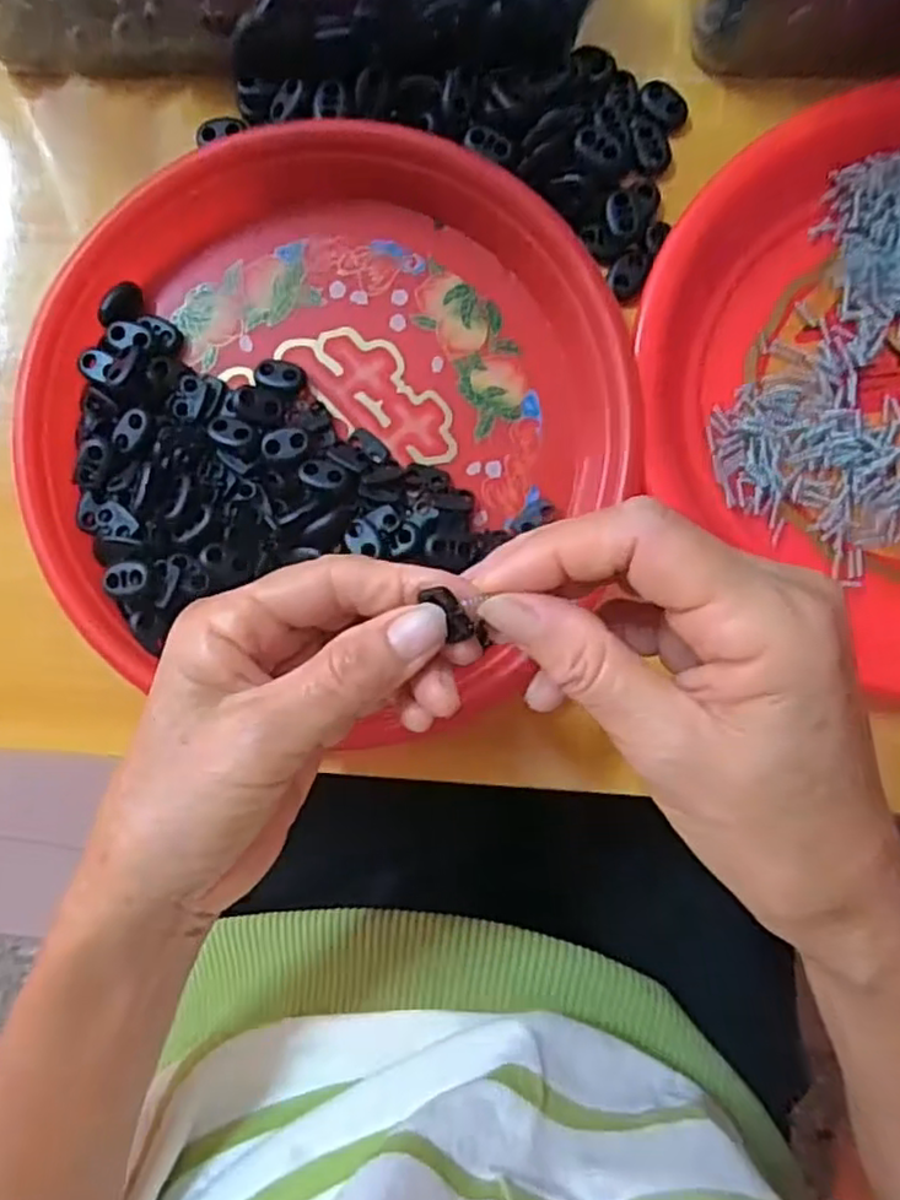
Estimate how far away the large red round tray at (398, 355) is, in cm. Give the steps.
Edges: (18, 506), (602, 277)
Actual size ~ 25.6 cm
Size in pixels = sqrt((602 - 18)**2 + (506 - 277)**2) = 627 px
Focal length ~ 790 px
Depth = focal length * actual size / size in pixels = 790 * 25.6 / 627 = 32.3 cm
